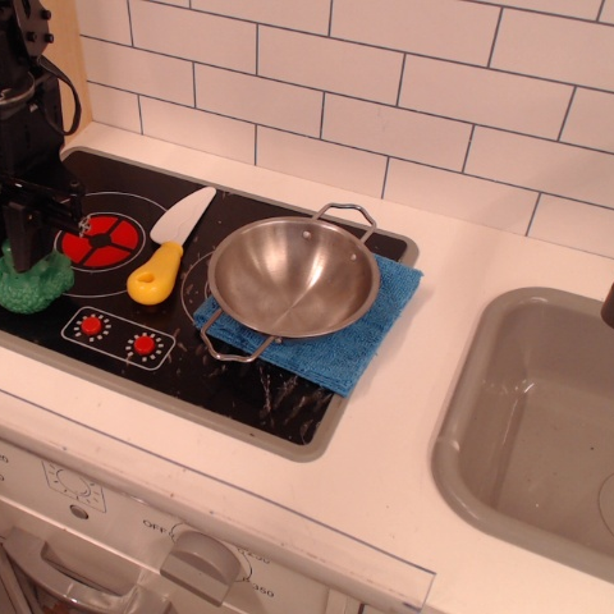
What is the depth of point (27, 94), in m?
0.38
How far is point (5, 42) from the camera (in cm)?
36.0
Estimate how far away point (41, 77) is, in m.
0.39
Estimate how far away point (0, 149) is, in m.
0.39
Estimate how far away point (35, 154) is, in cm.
41.2
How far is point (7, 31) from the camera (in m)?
0.36
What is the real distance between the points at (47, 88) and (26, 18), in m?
0.05
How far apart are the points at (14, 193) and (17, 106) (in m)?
0.05
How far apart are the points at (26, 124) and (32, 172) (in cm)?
2.4
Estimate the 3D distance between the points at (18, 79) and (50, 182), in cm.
5.2
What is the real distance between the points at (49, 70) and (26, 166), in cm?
5.1
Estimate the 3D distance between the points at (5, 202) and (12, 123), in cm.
5.4
